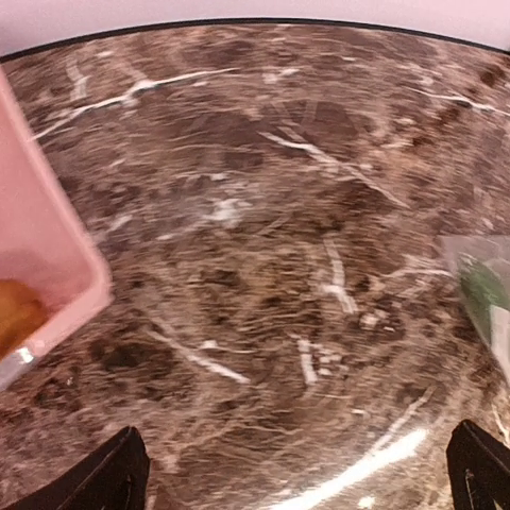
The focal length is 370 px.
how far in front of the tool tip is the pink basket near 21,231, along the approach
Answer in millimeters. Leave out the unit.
169
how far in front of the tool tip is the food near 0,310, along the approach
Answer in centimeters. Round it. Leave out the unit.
9
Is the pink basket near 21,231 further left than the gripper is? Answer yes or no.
yes
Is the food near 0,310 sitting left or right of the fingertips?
left
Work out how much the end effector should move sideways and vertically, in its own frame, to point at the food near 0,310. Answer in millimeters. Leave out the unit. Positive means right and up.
(-196, -23)
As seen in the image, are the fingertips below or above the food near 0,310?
below
